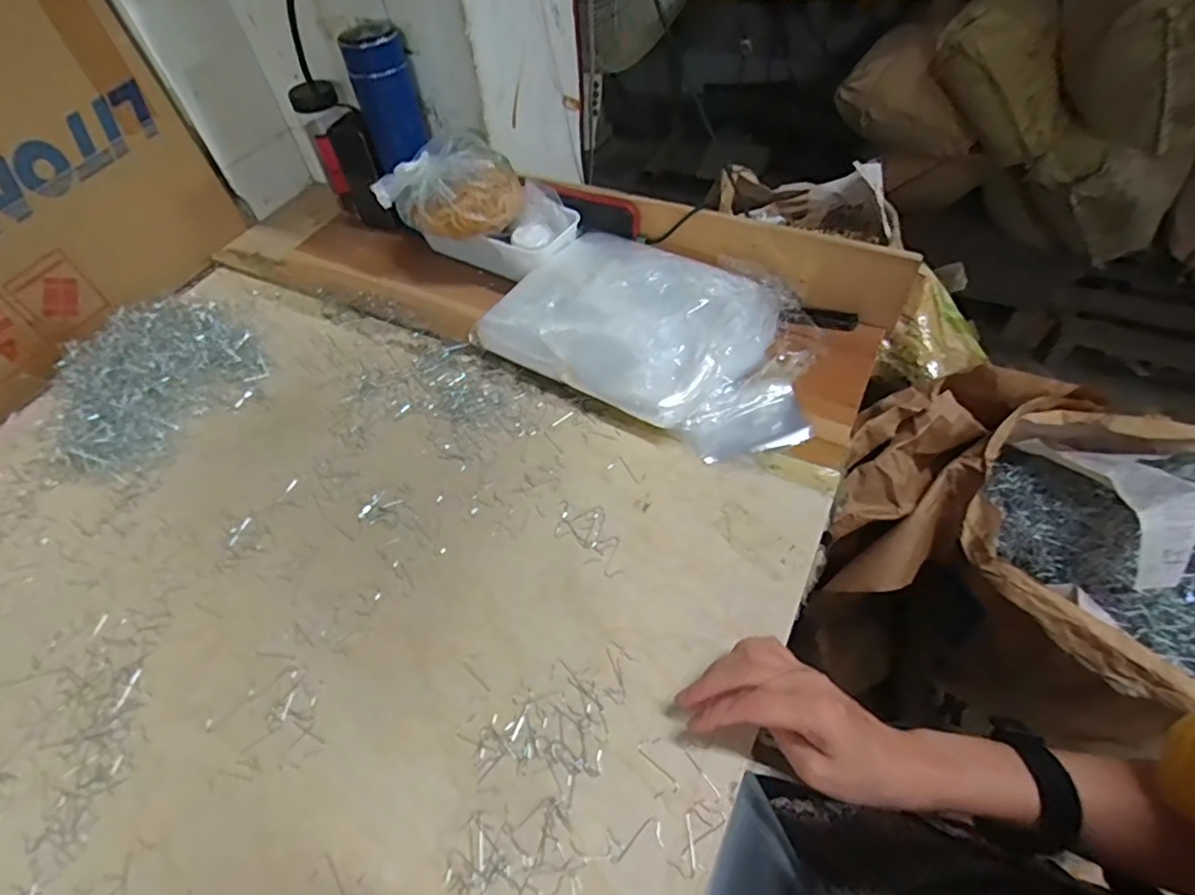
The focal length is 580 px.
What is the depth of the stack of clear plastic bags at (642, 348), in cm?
59.6
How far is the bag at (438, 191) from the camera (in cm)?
64.0
